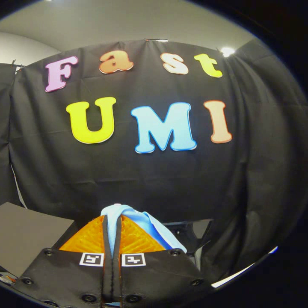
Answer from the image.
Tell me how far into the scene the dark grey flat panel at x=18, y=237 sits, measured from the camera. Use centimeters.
16.0 cm.

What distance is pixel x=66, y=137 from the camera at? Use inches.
30.1 in.

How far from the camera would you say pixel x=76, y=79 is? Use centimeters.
73.0 cm.

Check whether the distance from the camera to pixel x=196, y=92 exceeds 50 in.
No.

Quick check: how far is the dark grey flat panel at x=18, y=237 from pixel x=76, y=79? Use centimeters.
105.2 cm.

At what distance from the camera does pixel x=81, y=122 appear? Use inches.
30.6 in.

